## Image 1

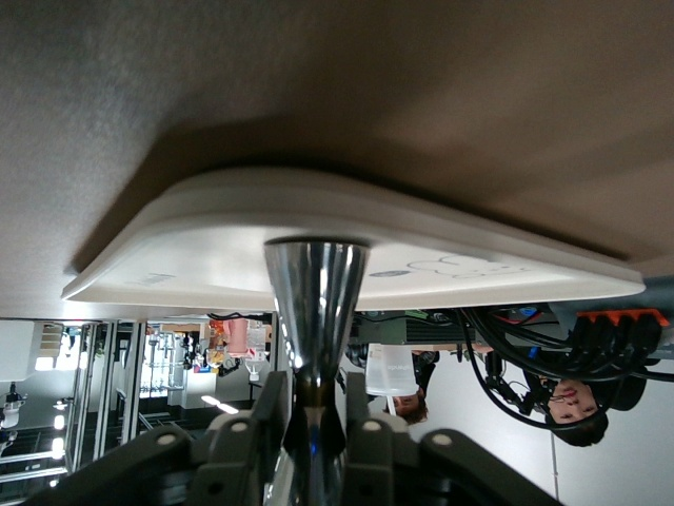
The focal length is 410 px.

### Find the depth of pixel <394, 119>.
around 2.7 in

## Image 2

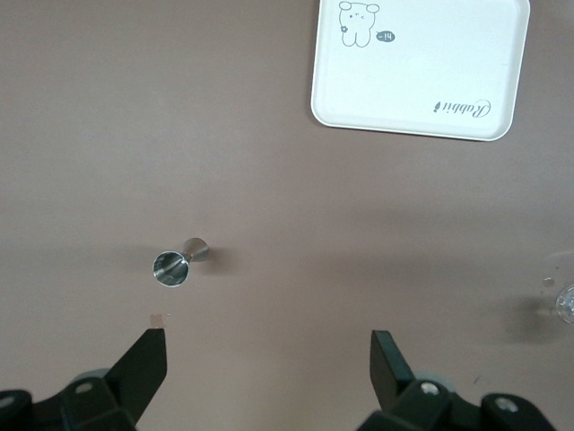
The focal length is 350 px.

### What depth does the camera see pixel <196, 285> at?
around 22.4 in

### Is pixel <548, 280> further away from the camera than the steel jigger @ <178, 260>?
yes

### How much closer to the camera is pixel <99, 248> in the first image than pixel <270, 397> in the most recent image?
16.5 in

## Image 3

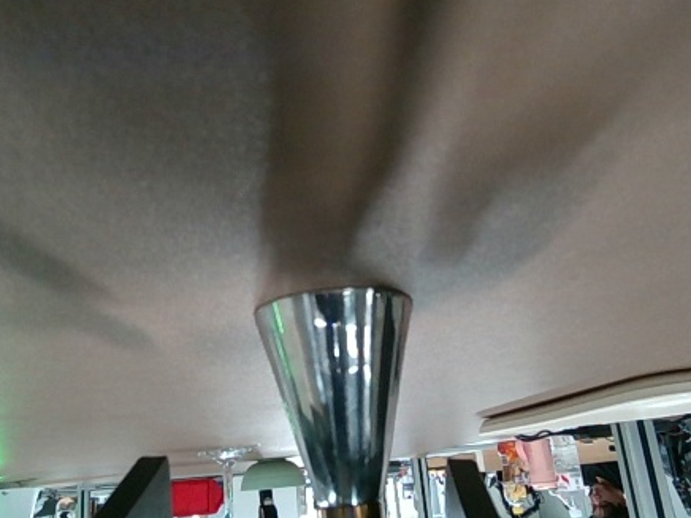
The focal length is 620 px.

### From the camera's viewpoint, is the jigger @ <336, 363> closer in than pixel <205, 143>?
no

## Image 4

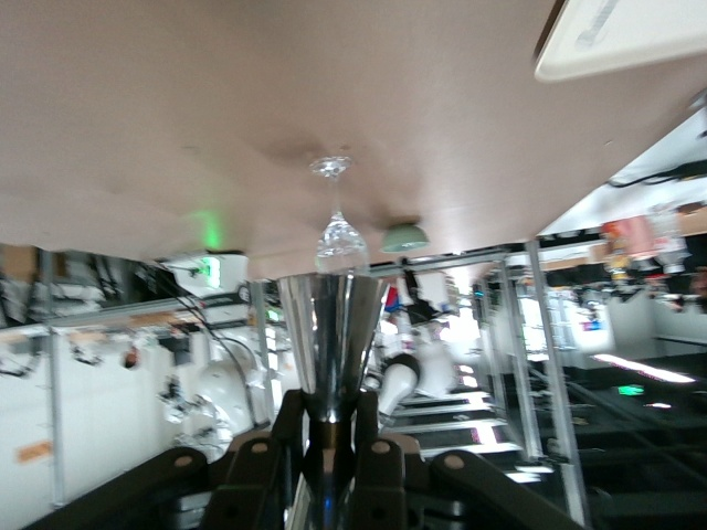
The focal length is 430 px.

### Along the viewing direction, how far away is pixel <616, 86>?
around 20.0 in

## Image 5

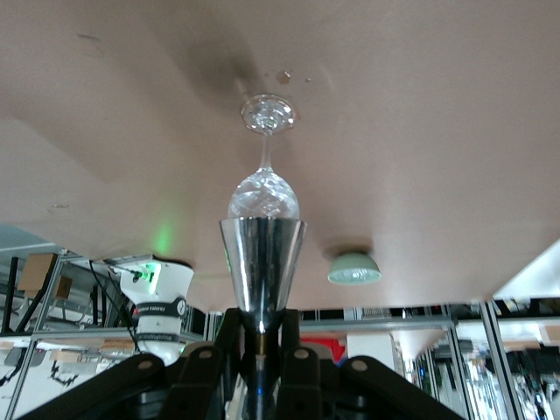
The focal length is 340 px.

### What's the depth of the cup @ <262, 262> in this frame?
around 5.5 in

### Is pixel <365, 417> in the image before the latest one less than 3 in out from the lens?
no

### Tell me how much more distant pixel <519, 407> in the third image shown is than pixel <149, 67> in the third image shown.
around 18.2 in

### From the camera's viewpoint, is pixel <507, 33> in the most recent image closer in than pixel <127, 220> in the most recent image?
yes

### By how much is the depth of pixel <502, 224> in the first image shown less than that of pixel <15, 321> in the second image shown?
17.6 in

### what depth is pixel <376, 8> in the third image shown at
around 2.3 in

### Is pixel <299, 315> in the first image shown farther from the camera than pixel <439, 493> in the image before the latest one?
yes

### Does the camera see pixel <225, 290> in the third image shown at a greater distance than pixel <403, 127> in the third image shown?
yes

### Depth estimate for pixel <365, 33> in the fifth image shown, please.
around 13.0 in

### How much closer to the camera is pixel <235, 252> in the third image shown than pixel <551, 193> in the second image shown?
17.1 in

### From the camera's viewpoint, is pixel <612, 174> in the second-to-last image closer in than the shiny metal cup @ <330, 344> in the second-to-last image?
no

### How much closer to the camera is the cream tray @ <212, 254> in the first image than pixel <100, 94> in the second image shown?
14.3 in

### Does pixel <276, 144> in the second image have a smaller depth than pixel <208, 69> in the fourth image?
no

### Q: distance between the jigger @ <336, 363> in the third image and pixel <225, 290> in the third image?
around 1.2 in

